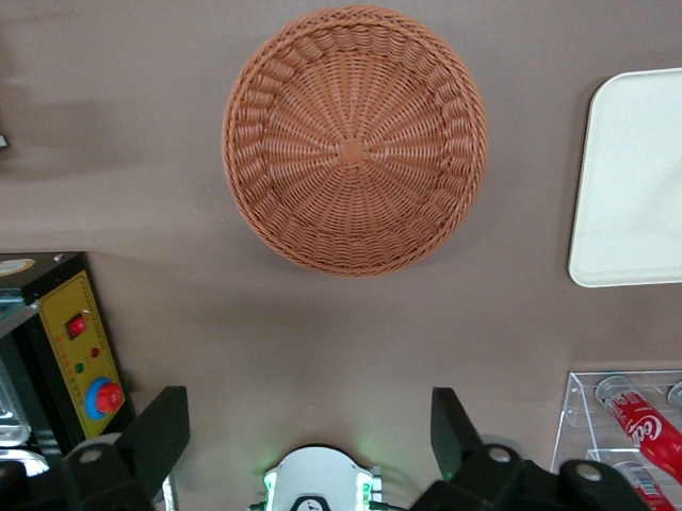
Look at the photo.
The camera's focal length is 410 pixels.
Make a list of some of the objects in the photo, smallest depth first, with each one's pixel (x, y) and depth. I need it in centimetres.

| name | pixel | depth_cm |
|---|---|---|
| brown wicker basket | [355, 137] | 48.9 |
| red Coca-Cola bottle | [658, 439] | 50.9 |
| black and yellow machine | [62, 388] | 52.4 |
| white rectangular tray | [628, 226] | 53.0 |
| clear plastic bin | [586, 430] | 66.1 |

